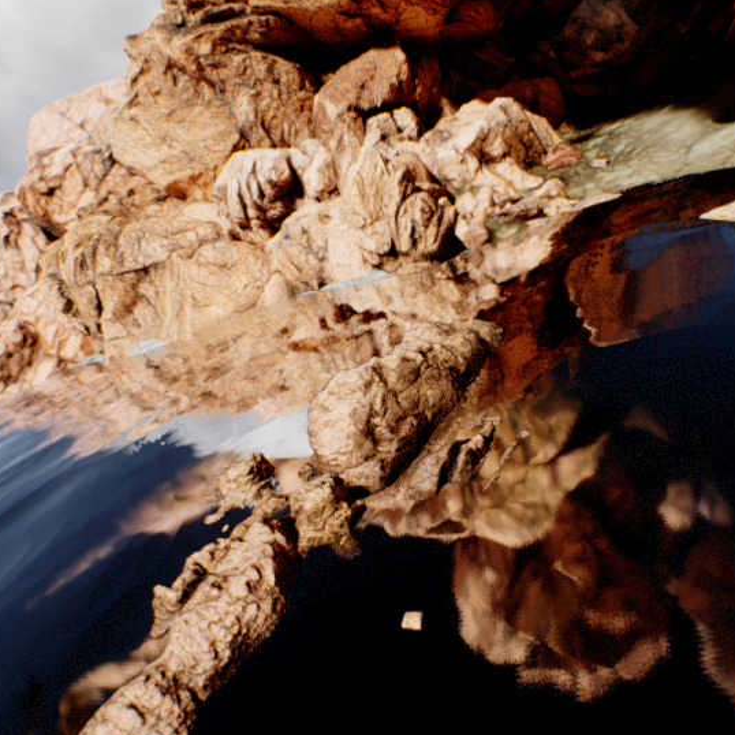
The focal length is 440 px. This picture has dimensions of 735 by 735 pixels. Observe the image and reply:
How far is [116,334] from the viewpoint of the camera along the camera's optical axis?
50523 mm

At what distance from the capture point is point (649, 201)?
24771 millimetres

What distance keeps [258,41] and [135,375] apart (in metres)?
32.4

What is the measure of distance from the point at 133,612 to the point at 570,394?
42.3ft

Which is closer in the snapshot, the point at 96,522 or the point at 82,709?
the point at 82,709

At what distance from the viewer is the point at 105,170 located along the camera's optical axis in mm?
64324

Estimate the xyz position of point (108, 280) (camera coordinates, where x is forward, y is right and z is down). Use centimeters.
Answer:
(5038, -2885, -960)

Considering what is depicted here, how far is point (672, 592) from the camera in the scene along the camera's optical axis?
6.53 meters

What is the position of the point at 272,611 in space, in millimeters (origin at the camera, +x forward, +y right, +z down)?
(9193, -1996, 5179)

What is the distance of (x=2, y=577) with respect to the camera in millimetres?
15699

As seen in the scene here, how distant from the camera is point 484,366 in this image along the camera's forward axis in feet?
50.1

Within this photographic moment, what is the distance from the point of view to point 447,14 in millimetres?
36681

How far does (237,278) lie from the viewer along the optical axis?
4731cm

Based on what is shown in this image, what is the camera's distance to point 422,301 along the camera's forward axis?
24.8 meters

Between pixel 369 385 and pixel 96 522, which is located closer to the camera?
pixel 369 385

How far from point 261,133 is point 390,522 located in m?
47.9

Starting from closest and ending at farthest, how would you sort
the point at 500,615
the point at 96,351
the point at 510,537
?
the point at 500,615, the point at 510,537, the point at 96,351

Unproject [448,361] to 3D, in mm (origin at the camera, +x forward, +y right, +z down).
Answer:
(14044, 2649, -175)

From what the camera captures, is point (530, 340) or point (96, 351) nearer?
point (530, 340)

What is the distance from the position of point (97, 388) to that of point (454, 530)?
39972 mm

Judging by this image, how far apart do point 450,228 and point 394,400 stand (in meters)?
20.9

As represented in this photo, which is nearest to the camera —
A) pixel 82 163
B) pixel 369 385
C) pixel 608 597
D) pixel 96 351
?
pixel 608 597

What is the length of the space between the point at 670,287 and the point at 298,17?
40.9 meters
